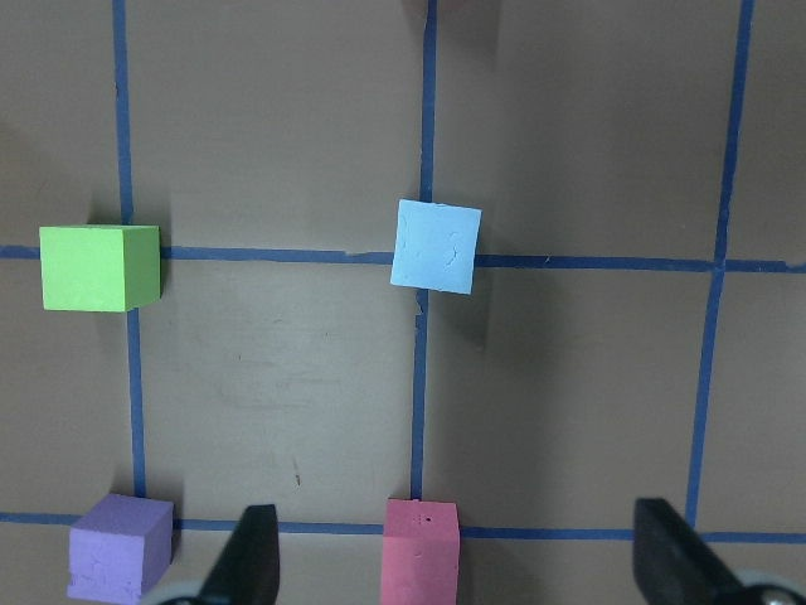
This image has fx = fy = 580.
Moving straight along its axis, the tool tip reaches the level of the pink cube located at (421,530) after 0.286 metres.
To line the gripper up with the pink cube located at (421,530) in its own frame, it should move 0.003 metres to the left and 0.154 metres down.
